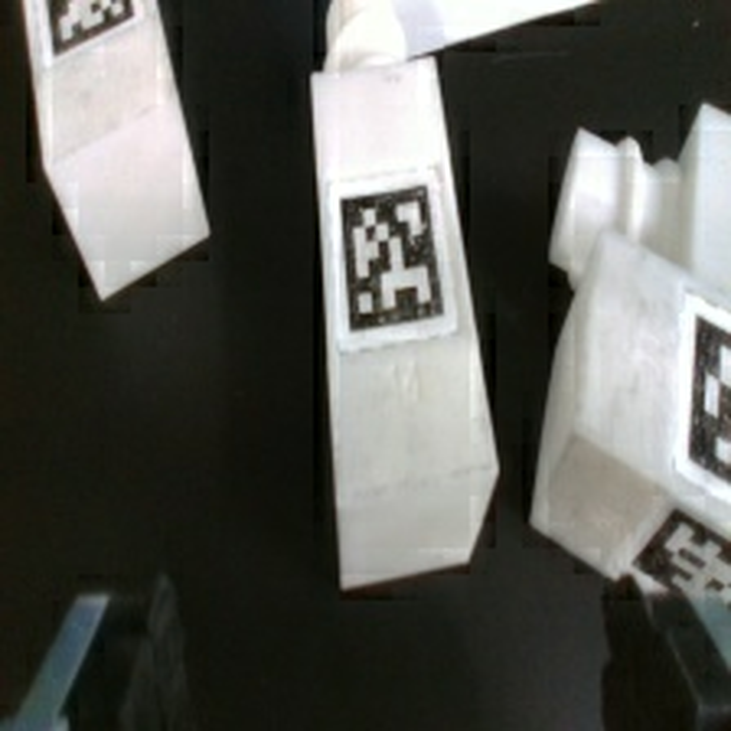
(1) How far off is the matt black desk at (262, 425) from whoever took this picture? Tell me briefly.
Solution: Maybe 0.129 meters.
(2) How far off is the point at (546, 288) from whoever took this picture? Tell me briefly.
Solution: Maybe 0.141 meters.
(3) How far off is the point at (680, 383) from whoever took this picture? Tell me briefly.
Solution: Maybe 0.101 meters.
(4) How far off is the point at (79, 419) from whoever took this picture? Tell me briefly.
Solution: Maybe 0.129 meters.
